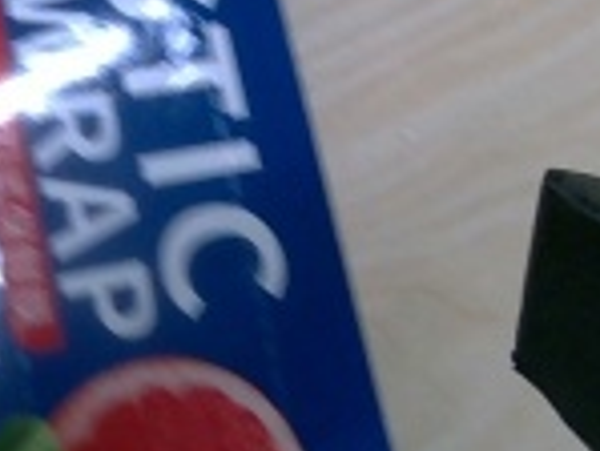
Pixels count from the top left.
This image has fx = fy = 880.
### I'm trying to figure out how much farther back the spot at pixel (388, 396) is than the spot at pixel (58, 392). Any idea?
about 7.7 cm

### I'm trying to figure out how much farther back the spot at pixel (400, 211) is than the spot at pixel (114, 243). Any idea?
about 7.8 cm

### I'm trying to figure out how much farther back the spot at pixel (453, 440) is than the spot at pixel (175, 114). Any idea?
about 7.1 cm

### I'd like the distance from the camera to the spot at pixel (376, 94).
about 16.9 cm

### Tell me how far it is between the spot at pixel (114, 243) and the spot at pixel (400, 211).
about 8.6 cm

